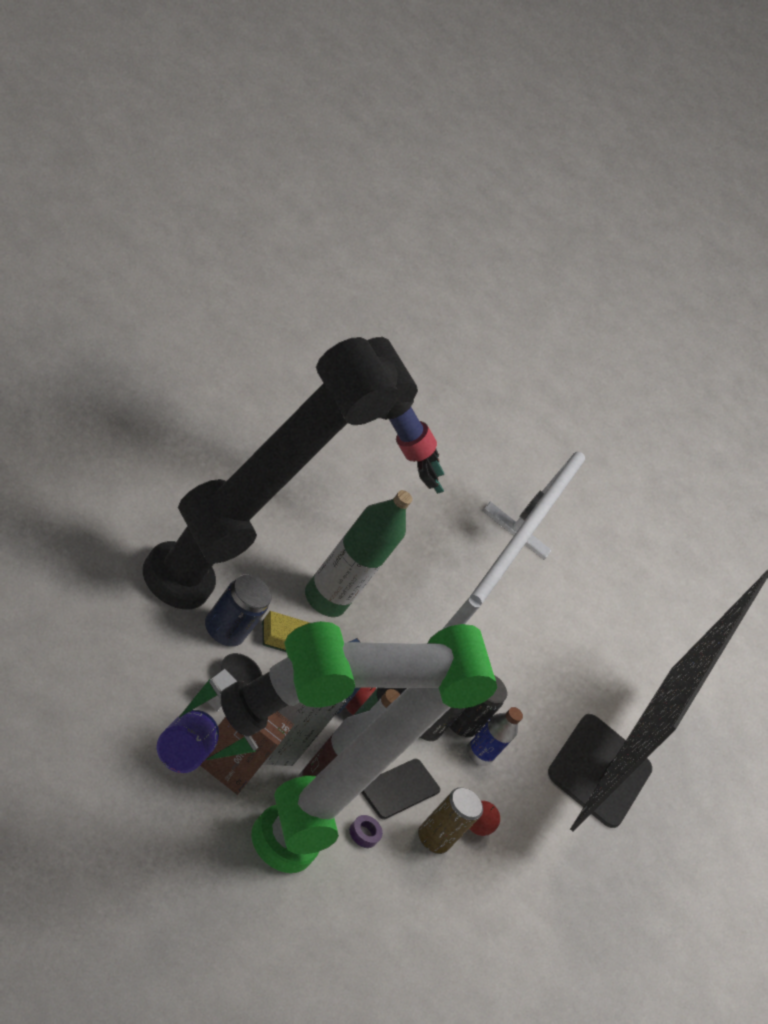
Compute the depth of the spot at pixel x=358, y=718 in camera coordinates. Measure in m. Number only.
3.97
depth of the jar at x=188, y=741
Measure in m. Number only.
3.63
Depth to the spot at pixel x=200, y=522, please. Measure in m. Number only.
4.13
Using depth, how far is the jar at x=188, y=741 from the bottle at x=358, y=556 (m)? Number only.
0.76
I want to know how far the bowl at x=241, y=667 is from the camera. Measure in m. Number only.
4.22
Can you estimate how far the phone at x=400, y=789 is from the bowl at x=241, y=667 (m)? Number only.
0.36
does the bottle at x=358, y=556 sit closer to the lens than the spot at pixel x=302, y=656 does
no
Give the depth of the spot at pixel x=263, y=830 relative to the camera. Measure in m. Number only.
3.97
